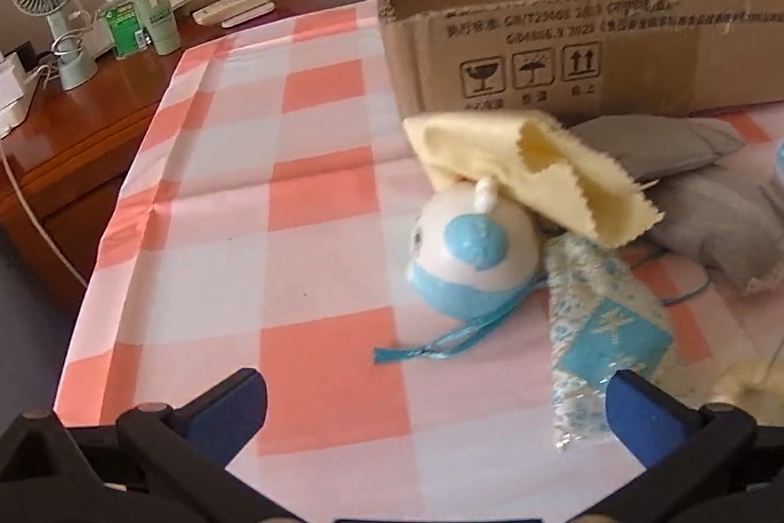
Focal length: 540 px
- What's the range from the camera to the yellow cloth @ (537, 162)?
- About 15.3 centimeters.
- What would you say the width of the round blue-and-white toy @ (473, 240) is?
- About 4.5 centimeters.
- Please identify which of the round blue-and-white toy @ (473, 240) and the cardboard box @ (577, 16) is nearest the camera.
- The round blue-and-white toy.
